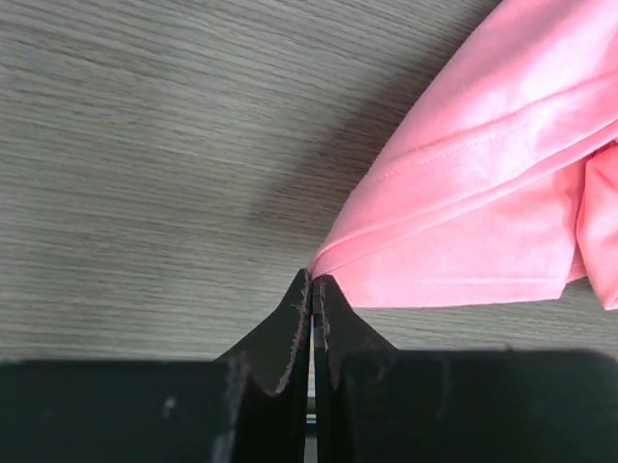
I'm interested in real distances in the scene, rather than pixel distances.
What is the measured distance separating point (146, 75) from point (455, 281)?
0.17 meters

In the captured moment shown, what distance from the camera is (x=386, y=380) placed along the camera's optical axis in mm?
35

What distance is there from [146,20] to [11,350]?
138mm

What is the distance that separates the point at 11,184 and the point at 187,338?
91 millimetres

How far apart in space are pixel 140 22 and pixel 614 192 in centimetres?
22.9

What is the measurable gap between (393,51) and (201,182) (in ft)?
0.34

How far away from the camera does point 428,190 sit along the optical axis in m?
0.18

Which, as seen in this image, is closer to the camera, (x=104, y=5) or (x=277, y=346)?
(x=277, y=346)

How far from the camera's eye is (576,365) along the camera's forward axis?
0.111 ft

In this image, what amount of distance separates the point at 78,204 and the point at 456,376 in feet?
0.60

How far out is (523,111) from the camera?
0.19m

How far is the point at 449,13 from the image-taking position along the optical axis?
0.21 m

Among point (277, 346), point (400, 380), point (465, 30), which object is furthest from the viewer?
point (465, 30)

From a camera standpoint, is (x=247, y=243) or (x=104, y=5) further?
(x=247, y=243)

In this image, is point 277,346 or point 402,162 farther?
point 402,162

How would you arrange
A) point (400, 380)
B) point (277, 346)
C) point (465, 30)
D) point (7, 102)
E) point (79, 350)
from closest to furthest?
point (400, 380) → point (277, 346) → point (7, 102) → point (79, 350) → point (465, 30)

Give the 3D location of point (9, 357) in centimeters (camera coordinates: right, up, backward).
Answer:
(-11.7, -5.0, -19.0)

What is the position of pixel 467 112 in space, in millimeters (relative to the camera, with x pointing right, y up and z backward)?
(61, 46, -180)

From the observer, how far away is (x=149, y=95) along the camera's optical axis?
0.19 meters

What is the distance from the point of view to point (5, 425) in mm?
32

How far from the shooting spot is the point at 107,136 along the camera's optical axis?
0.18 m

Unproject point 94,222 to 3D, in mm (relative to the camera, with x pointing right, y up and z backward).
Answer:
(-84, 3, -189)

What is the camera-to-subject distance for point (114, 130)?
18.5 centimetres
